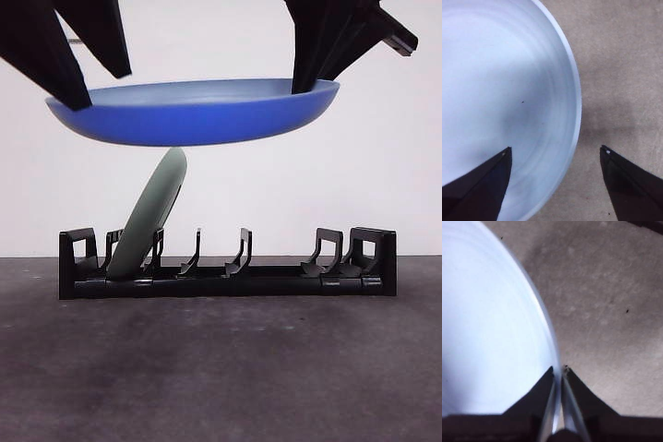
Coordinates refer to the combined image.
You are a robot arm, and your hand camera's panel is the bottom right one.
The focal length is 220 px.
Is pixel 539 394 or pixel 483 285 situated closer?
pixel 539 394

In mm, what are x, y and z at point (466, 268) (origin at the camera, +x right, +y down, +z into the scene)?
(-55, -40, 144)

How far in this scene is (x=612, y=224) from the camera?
0.975ft

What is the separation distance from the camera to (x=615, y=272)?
300 millimetres

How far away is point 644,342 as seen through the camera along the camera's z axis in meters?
0.296

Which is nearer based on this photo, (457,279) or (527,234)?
(457,279)

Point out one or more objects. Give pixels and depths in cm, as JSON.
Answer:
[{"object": "plate", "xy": [464, 325], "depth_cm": 16.4}]

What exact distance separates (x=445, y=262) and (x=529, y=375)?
9.3 cm

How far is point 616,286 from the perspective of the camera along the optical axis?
30.1 centimetres

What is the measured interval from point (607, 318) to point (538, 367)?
190mm

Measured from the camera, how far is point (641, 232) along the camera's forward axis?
288 millimetres

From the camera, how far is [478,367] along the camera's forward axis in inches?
6.73

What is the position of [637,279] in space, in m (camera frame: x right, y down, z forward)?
(0.113, -0.069, 0.293)

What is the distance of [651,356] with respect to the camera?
0.295m

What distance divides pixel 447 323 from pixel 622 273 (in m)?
0.227

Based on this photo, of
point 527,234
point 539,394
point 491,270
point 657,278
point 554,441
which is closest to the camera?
point 554,441

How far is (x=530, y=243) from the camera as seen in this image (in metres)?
0.330

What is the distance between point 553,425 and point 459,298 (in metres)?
0.106
